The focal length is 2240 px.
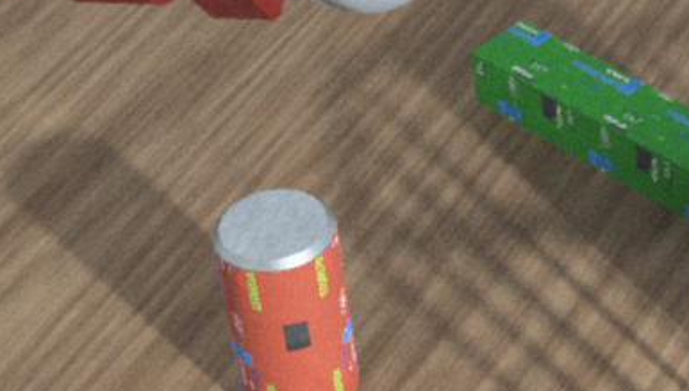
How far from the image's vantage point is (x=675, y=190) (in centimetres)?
133.5

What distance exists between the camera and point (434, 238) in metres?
1.355

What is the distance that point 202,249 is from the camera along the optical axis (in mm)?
1371

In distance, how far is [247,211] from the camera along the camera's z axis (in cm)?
120.1

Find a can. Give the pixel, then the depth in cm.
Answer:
(286, 306), 118.3 cm

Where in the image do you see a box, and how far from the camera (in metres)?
(593, 113), 1.366 metres
